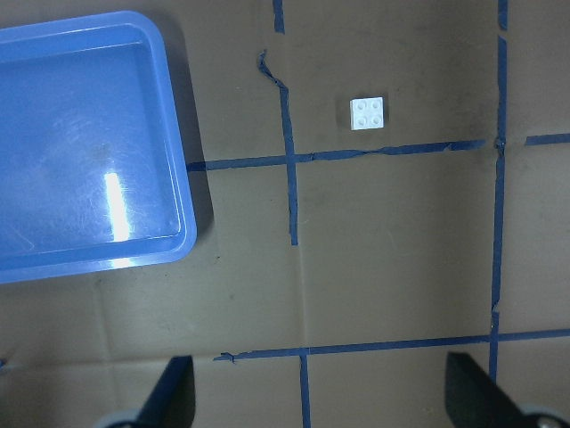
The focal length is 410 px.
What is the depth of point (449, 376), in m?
0.143
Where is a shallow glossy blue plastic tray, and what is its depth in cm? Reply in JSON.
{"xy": [95, 189], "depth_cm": 47.9}
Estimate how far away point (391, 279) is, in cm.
49.9
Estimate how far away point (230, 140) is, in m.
0.466
